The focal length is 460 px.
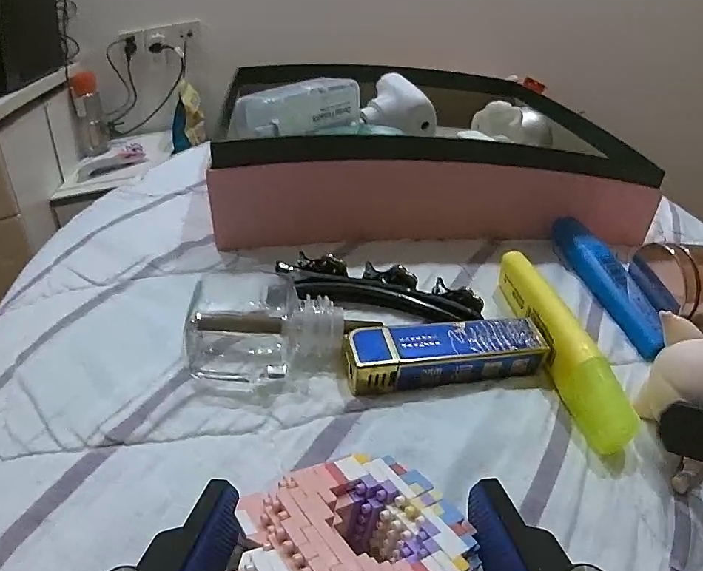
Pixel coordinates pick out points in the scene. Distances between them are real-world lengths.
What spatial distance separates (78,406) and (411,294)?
0.463 ft

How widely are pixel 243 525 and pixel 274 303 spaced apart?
0.315 feet

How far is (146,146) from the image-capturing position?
1.16 metres

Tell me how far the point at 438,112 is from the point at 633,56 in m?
1.43

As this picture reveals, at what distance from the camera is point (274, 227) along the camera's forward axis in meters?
0.23

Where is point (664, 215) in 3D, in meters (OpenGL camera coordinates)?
(0.268, 0.074, -0.327)

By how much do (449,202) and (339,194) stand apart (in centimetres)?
5.9

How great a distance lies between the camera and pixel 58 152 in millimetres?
1002

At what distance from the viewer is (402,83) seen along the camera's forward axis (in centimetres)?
34.8

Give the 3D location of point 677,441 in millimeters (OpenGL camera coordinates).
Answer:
(115, -49, -123)

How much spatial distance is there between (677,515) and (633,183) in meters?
0.21

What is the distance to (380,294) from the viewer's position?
193 mm

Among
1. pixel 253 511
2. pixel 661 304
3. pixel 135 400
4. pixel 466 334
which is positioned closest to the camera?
pixel 253 511

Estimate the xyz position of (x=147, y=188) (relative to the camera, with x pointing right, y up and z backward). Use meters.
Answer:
(-0.141, 0.073, -0.294)

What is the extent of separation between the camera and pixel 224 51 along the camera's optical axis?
118.4cm

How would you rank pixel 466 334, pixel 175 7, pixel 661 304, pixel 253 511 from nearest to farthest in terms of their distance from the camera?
pixel 253 511, pixel 466 334, pixel 661 304, pixel 175 7

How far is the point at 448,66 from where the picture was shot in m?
1.30

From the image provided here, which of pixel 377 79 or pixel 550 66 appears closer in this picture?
pixel 377 79

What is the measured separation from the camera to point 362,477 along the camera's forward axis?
10.6 centimetres

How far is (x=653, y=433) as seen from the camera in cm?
14.6

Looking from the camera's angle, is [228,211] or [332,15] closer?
[228,211]

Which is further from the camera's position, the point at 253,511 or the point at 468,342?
the point at 468,342

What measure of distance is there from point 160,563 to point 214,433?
0.231 feet
